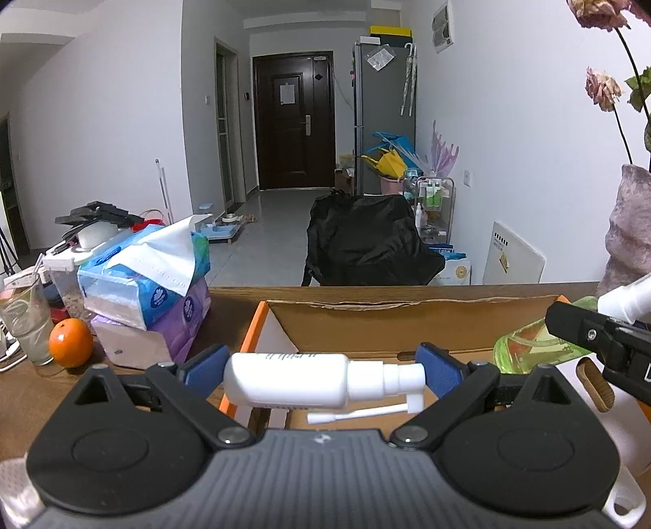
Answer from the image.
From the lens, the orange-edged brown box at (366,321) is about 29cm away.
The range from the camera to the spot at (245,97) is 363cm.
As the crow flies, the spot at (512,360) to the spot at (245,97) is 441cm.
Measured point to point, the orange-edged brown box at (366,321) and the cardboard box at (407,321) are 4cm apart.
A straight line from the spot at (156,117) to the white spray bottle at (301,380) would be 272cm long.
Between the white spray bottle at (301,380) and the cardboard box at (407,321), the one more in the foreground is the white spray bottle.
